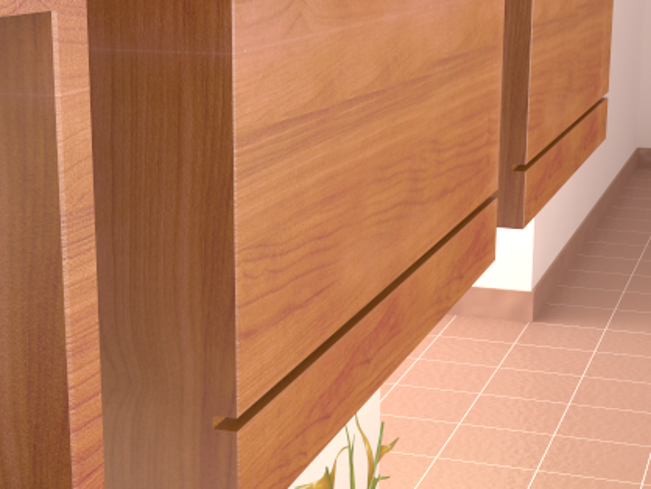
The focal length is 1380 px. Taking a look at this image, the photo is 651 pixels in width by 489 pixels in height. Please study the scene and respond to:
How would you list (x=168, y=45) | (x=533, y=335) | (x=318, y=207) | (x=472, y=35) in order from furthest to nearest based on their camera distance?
(x=533, y=335) > (x=472, y=35) > (x=318, y=207) > (x=168, y=45)

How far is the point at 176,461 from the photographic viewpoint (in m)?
0.99

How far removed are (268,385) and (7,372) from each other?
12.3 inches

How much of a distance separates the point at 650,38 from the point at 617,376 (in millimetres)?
3532

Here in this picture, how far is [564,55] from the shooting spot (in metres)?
2.24

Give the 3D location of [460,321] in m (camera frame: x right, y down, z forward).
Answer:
(0.43, 0.24, 4.37)

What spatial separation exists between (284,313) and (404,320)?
1.20 ft

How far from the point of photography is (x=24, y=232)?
2.36 feet

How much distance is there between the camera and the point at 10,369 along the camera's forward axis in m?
0.74

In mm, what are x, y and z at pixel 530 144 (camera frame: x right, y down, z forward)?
(295, -144, 2000)

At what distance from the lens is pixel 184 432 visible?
0.99 meters

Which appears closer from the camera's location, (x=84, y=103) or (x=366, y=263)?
(x=84, y=103)

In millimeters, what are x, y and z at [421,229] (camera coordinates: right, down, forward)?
(99, -15, 1429)

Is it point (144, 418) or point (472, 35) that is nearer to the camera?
point (144, 418)

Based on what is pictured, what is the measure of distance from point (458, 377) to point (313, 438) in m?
2.74

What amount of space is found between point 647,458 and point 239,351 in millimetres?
2485

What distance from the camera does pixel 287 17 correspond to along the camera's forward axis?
100 cm

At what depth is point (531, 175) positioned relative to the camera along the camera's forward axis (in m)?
2.03

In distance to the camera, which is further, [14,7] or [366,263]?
[366,263]

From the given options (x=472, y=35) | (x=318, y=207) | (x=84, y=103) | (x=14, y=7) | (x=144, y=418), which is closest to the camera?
(x=14, y=7)

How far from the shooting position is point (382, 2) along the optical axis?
1.23 m

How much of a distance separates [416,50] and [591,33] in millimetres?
1230

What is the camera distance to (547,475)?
3160 mm
